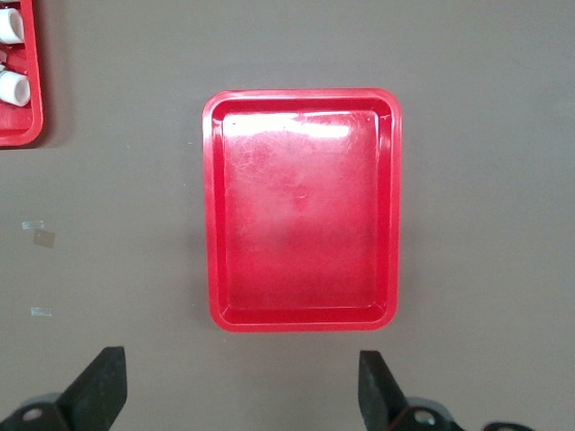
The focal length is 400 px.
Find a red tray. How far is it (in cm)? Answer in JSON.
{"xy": [303, 161], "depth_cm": 55.9}
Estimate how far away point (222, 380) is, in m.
0.602
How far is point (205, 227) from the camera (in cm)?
54.5
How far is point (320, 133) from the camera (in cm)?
55.4
